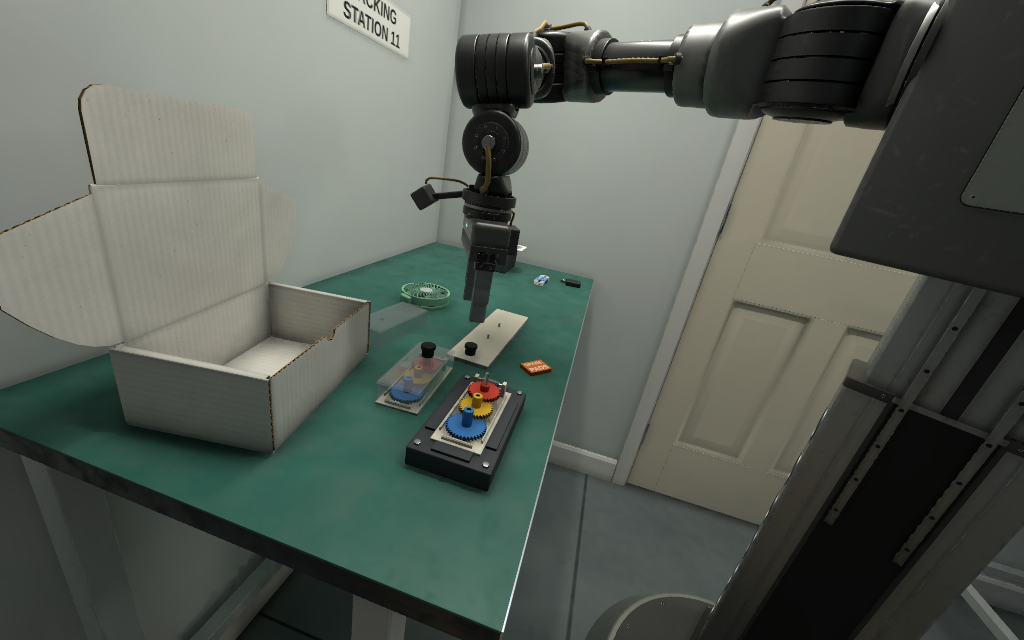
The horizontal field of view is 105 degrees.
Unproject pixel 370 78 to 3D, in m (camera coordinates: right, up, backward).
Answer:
(-0.312, 0.532, -0.872)

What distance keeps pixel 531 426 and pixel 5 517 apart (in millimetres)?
624

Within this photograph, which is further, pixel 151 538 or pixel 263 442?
pixel 151 538

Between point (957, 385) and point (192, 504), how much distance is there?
0.848m

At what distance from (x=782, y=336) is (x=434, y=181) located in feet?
4.015

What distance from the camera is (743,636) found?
721 millimetres

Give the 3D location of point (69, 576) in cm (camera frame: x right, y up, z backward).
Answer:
(-55.9, -32.4, -50.0)

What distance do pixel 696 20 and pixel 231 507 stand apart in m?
1.396

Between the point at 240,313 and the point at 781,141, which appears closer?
the point at 240,313

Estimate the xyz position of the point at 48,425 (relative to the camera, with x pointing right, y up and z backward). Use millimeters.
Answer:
(-460, -105, -393)

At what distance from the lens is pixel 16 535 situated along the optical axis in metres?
0.474

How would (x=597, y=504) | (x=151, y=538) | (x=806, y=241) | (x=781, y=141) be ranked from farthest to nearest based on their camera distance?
(x=597, y=504)
(x=806, y=241)
(x=781, y=141)
(x=151, y=538)

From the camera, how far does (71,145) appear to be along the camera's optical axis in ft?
1.419

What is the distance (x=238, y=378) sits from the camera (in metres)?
0.376

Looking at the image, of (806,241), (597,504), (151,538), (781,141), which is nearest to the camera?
(151,538)

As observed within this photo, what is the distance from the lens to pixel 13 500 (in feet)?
1.518

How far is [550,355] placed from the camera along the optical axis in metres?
0.738

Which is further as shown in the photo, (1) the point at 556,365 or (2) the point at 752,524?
(2) the point at 752,524

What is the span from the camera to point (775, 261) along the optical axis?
1.188 metres

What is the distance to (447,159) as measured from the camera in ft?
4.370

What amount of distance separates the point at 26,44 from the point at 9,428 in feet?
1.219

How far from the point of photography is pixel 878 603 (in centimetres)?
57.5

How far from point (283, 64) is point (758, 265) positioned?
4.199 feet
